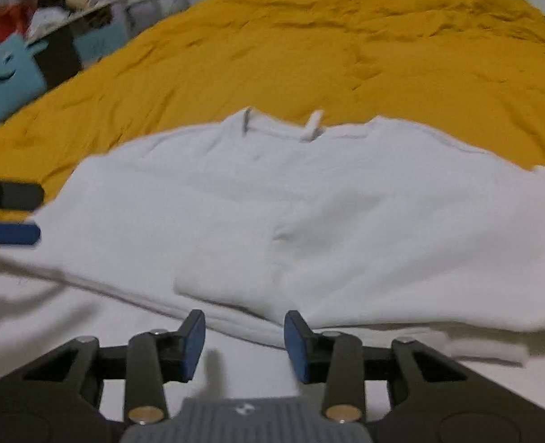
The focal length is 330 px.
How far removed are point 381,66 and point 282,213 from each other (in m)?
0.377

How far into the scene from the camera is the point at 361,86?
17.46 inches

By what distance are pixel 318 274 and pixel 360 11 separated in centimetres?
107.0

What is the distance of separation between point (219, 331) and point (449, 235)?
0.168 metres

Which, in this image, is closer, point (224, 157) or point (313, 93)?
point (224, 157)

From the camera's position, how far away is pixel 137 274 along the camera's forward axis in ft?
0.727

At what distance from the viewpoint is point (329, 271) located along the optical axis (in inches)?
8.20

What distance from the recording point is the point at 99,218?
294 millimetres

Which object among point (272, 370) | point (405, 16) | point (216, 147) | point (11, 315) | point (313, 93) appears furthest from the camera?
point (405, 16)

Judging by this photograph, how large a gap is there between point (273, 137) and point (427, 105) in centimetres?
20.2

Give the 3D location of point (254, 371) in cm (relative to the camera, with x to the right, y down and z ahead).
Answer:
(-0.8, 7.8, 16.3)

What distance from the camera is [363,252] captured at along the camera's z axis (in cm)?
21.8

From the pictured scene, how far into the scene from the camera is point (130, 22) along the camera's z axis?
1528 millimetres

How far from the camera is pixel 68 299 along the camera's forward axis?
0.695 ft

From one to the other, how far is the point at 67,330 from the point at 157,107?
0.400m

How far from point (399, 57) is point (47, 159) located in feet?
2.017

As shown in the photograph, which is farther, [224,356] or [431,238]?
[431,238]

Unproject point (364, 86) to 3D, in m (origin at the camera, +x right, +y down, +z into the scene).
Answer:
(0.131, -0.190, 0.439)

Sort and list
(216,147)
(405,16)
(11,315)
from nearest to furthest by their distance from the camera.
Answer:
(11,315) < (216,147) < (405,16)

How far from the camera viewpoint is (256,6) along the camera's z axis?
102.1cm

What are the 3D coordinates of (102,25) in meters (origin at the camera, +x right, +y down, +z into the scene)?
(-0.998, -1.212, 1.601)

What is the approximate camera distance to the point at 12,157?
0.475 m

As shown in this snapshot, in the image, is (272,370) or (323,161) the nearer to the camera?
(272,370)
